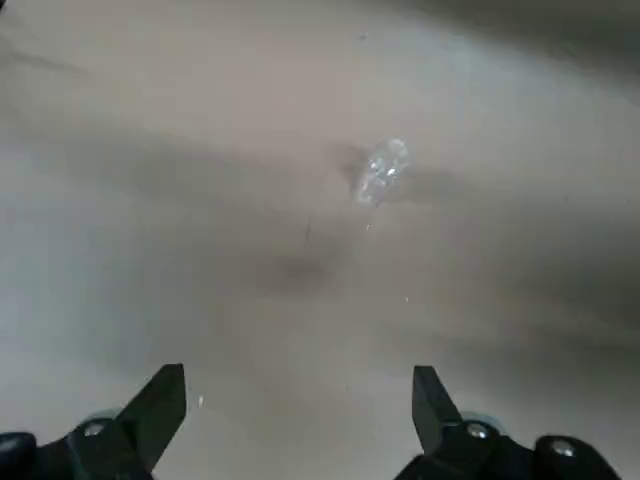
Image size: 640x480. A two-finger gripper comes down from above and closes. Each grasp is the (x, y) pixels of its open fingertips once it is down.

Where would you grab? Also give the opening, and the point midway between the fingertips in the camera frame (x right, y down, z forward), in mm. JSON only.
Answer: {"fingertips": [[360, 153], [409, 179]], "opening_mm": 46, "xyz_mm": [52, -66, 324]}

